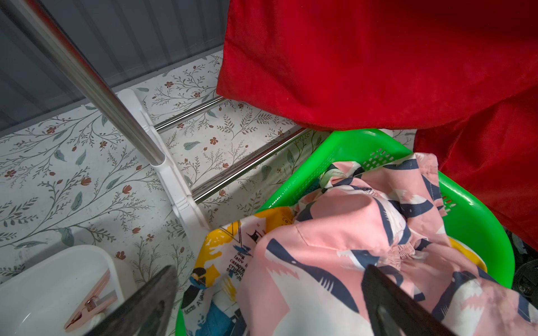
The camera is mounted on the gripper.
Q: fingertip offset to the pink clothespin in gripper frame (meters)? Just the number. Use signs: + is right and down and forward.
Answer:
(-0.230, +0.172, +0.078)
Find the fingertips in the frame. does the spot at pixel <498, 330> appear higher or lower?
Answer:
Lower
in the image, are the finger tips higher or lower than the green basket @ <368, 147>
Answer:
Lower
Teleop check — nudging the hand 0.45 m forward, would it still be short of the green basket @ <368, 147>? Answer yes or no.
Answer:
No
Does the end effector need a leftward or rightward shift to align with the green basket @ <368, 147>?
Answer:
right
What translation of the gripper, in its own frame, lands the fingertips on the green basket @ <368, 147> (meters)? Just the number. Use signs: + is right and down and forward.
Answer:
(+0.165, +0.024, +0.228)
